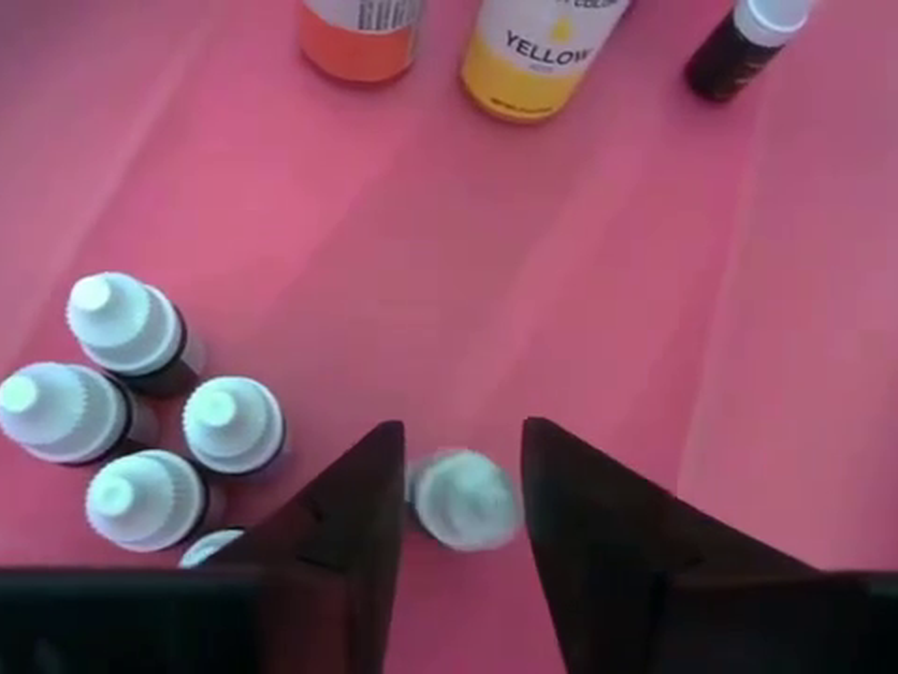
Prompt: Relative to the gripper's current aim, how far over and up or down is the small food coloring bottle seen at (464, 504)?
Response: Roughly 0.1 cm left and 1.0 cm down.

